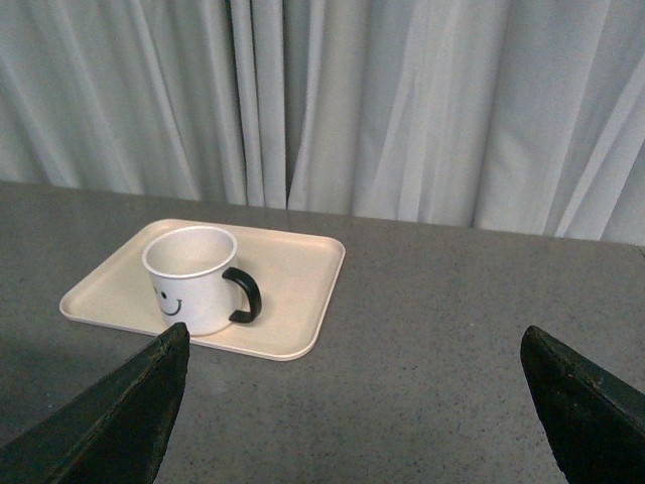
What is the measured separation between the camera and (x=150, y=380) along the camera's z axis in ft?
0.259

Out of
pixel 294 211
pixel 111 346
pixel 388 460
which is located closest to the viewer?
pixel 388 460

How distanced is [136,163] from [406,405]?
0.615 meters

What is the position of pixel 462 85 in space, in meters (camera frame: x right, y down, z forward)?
(0.181, -0.210, 0.519)

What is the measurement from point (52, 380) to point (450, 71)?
56.0 cm

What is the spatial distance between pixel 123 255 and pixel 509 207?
21.63 inches

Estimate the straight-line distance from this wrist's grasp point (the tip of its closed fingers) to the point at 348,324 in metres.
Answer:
0.350

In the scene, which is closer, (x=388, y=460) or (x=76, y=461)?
(x=76, y=461)

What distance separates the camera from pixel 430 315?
455 mm

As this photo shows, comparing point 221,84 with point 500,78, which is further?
point 221,84

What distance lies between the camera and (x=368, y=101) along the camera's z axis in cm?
53.7

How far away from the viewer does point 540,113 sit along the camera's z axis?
0.482m

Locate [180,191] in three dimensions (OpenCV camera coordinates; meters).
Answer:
(-0.251, -0.099, 0.708)

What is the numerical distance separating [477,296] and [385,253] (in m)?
0.138

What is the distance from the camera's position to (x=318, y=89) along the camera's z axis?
0.554 metres

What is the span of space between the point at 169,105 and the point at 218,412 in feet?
1.527

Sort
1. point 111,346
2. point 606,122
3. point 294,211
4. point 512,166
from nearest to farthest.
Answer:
point 111,346, point 606,122, point 512,166, point 294,211

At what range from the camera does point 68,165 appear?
0.752 meters

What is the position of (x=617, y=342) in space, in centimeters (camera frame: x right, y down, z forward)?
(30.9, 10.0, 41.7)

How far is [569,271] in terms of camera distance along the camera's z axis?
1.709 ft

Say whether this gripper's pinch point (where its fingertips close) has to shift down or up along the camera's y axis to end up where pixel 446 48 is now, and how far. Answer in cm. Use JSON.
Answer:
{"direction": "up", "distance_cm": 26.1}

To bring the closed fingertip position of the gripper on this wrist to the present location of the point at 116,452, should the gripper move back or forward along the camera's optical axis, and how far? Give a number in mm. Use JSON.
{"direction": "back", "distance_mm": 30}

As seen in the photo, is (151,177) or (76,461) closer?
(76,461)

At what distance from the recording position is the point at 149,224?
625 millimetres

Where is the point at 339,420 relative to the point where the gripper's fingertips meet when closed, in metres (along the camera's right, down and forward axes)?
(0.006, 0.128, 0.244)

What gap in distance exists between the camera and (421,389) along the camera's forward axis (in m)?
0.370

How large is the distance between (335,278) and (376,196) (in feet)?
0.560
